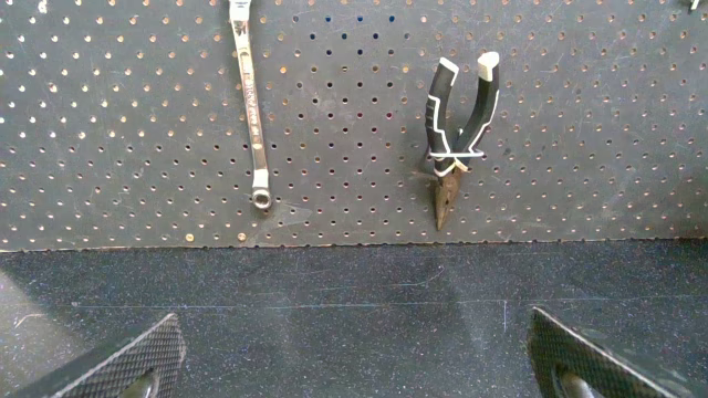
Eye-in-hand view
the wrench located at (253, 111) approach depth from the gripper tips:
23cm.
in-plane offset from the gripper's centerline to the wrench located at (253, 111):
Left 9cm / up 1cm.
